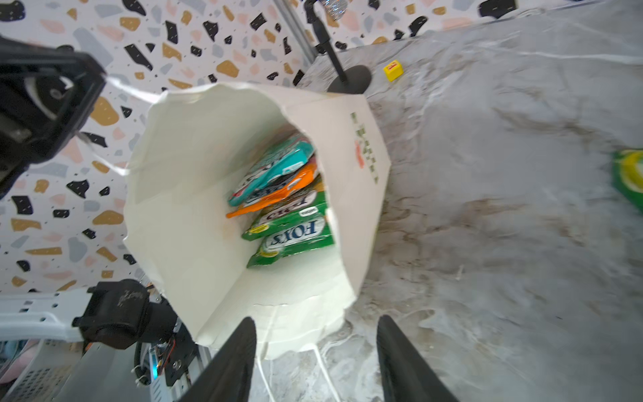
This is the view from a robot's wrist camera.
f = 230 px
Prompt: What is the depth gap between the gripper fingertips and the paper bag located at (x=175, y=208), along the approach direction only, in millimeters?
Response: 140 millimeters

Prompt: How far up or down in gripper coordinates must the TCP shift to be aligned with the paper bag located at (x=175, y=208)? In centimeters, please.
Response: down 2.3 centimeters

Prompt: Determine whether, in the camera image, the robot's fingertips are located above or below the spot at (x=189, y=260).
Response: below

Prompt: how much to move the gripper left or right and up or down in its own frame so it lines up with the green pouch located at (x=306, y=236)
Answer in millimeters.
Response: left 10 millimeters; down 85 millimeters

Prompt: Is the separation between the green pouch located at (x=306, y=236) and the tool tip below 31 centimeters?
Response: yep

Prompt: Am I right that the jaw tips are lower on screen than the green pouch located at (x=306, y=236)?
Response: yep

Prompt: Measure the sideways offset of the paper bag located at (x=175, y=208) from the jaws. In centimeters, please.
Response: left 14.1 centimeters

